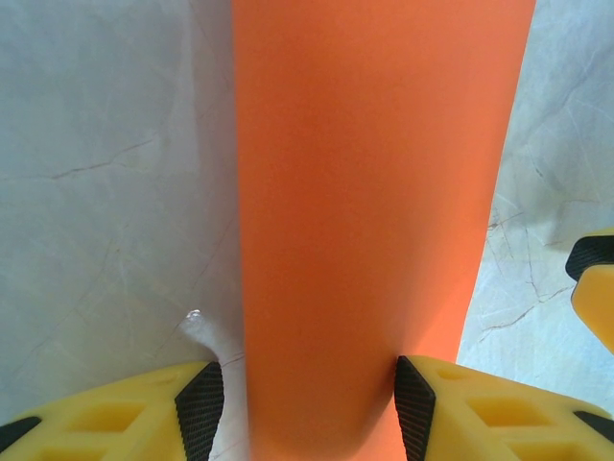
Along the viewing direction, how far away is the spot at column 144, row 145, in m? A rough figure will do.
0.07 metres
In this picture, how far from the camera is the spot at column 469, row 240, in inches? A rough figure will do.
4 inches
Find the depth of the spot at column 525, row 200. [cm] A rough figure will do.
12 centimetres
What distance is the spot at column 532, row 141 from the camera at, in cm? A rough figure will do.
12 centimetres
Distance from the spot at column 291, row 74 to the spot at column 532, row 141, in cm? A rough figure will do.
9 centimetres
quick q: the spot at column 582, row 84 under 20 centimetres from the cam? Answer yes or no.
yes
